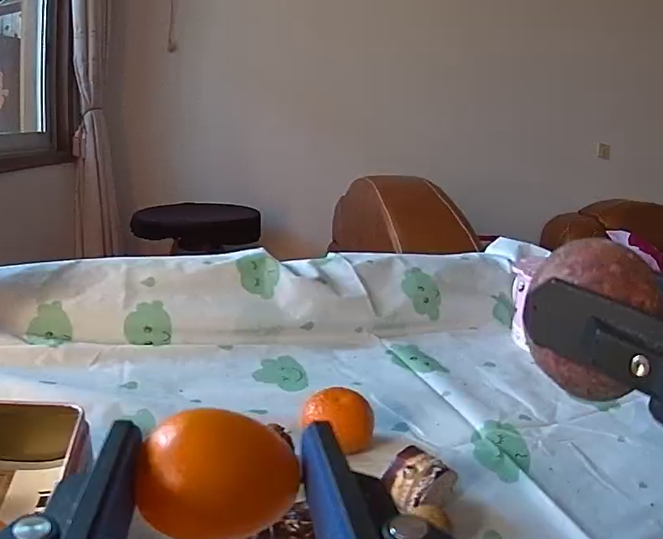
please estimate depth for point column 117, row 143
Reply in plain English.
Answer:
Its depth is about 2.38 m.
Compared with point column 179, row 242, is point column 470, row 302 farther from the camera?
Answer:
No
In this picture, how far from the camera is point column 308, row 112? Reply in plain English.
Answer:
Somewhere near 2.49 m.
